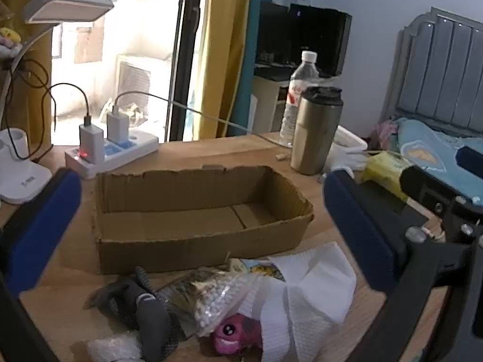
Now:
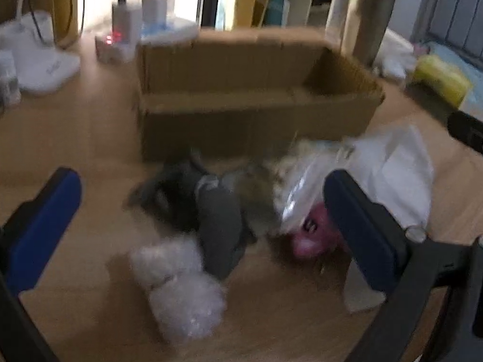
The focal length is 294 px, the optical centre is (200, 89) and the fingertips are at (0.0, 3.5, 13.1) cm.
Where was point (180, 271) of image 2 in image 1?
[121, 357]
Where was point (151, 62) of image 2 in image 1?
[109, 188]
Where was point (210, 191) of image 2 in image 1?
[148, 303]
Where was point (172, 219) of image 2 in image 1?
[121, 319]
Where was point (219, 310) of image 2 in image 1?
out of view
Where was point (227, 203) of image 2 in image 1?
[160, 313]
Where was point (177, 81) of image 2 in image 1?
[131, 203]
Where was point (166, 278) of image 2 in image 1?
[111, 361]
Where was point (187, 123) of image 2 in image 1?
[132, 250]
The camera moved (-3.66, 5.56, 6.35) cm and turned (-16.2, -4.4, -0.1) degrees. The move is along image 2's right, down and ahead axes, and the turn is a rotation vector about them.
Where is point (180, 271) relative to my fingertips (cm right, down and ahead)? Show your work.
Match in image 1: (121, 357)
Lens distortion: too large to triangulate
Estimated depth ≈ 14.8 cm
Right of the camera ≈ -1.2 cm
Down from the camera ≈ 10.6 cm
From the fingertips = (right, down, depth) - fingertips = (-1.2, 10.6, 14.8) - (0.0, 3.5, 13.1) = (-1.2, 7.1, 1.7) cm
Would closing now pinch that exact spot? no
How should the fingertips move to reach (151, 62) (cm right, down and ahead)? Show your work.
Match in image 1: (109, 188)
Lens distortion: too large to triangulate
Estimated depth ≈ 33.0 cm
Right of the camera = (x - centre x) × depth / focal length = (151 - 200) × 33.0 / 294 = -5.5 cm
Down from the camera = (y - centre y) × depth / focal length = (62 - 89) × 33.0 / 294 = -3.0 cm
From the fingertips = (right, down, depth) - fingertips = (-5.5, -3.0, 33.0) - (0.0, 3.5, 13.1) = (-5.5, -6.5, 19.9) cm
Would closing now pinch that exact spot? no
